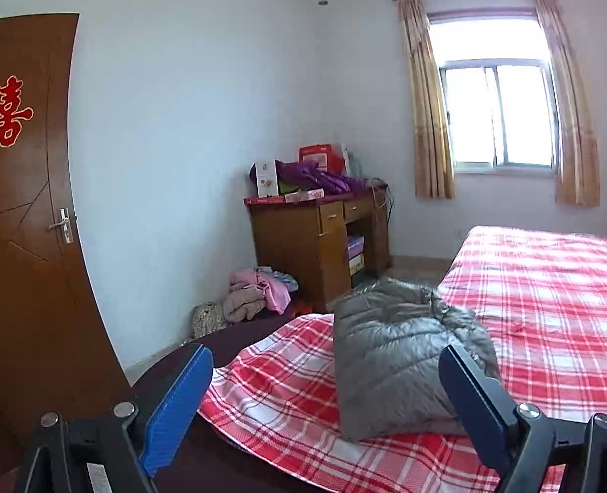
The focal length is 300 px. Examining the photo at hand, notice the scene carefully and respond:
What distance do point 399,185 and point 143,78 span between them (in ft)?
6.956

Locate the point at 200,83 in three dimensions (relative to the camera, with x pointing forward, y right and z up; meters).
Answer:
(1.631, -0.655, 1.032)

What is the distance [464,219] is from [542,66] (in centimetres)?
153.0

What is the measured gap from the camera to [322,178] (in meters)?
1.892

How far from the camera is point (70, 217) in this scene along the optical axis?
39.52 inches

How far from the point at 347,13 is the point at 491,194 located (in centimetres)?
217.5

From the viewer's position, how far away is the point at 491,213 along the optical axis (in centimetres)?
206.5

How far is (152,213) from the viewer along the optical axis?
1.492 m

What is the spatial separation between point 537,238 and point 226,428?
1515 millimetres

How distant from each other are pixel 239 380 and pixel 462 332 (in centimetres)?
38.3

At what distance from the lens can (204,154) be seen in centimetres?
172.9

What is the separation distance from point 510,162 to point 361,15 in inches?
75.87

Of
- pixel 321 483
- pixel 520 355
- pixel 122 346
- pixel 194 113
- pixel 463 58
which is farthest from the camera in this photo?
pixel 463 58

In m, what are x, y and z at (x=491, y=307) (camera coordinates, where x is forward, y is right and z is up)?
(0.616, 0.449, -0.143)

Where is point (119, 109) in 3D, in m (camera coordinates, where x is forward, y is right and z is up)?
(1.258, -0.975, 0.734)

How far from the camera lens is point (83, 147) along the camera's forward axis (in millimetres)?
1137

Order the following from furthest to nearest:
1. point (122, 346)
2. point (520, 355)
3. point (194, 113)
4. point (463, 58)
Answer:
1. point (463, 58)
2. point (194, 113)
3. point (122, 346)
4. point (520, 355)

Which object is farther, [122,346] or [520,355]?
[122,346]

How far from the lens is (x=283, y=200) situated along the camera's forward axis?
5.875 ft

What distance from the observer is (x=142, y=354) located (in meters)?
1.444

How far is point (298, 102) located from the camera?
235.8 centimetres

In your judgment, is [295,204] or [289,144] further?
[289,144]
